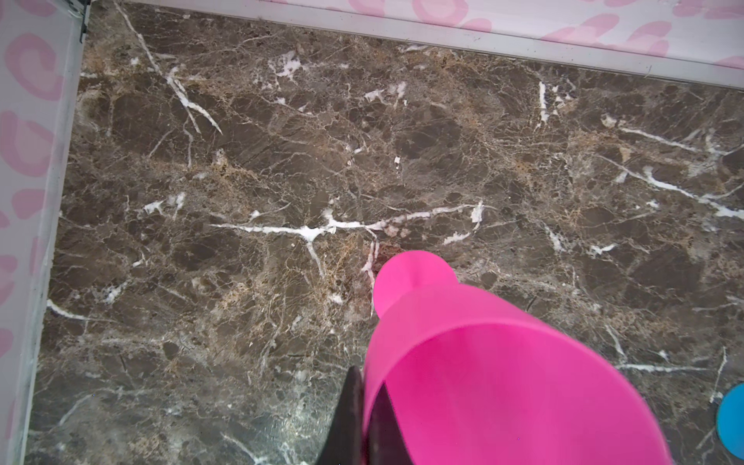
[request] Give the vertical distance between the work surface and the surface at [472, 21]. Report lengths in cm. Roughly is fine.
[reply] 0
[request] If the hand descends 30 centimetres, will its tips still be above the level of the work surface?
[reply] no
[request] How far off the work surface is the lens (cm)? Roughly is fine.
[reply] 27
